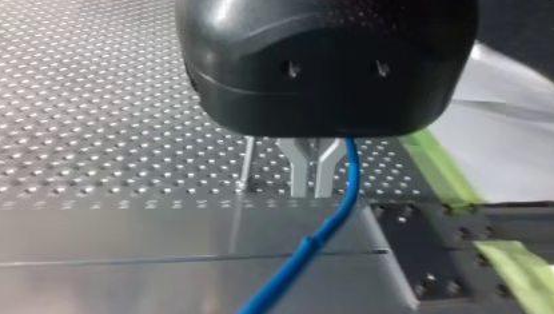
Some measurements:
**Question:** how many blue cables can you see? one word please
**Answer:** one

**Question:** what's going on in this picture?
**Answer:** a black housing with grey gripper fingers below it hangs over a perforated metal table, with a blue cable running towards the camera and some green tape on the right.

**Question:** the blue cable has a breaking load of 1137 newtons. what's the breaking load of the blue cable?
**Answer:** the blue cable's breaking load is 1137 newtons.

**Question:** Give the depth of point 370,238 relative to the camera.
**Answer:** approx. 34.3 centimetres

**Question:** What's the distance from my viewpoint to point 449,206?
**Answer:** approx. 38.9 centimetres

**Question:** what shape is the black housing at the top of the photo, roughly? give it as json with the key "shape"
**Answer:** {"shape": "rounded rectangle"}

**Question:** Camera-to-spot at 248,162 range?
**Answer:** approx. 34.8 centimetres

